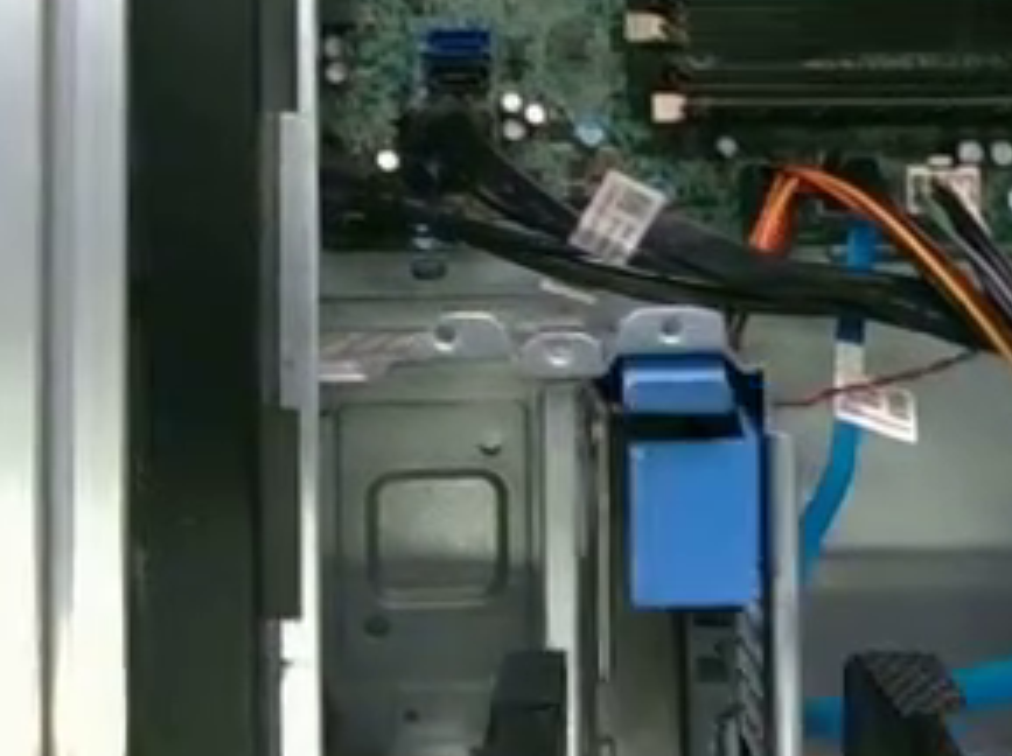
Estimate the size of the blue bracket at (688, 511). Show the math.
Real span ≈ 4.1 cm
Endpoints: (688, 355), (688, 607)
Span in pixels = 607 - 355 = 252 px
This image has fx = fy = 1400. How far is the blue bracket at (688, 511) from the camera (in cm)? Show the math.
Depth = focal length · real span / span in pixels = 1400 · 4.1 / 252 = 22.8 cm
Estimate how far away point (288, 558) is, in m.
0.207
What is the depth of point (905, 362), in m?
0.328
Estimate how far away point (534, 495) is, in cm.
37.3
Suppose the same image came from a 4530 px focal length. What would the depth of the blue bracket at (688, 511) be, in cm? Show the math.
Depth = focal length · real span / span in pixels = 4530 · 4.1 / 252 = 73.7 cm
